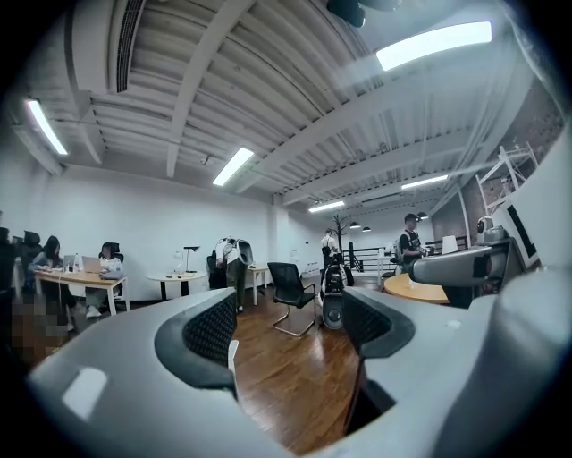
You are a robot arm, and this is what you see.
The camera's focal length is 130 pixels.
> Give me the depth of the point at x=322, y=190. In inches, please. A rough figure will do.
133 inches.
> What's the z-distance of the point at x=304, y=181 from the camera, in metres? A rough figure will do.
3.58 metres.
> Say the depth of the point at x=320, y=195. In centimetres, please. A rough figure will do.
459 centimetres.
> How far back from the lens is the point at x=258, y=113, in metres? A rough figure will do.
1.50 metres.
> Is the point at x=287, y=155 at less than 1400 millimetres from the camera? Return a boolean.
False
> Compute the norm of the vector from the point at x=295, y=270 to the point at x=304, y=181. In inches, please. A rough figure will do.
107 inches.
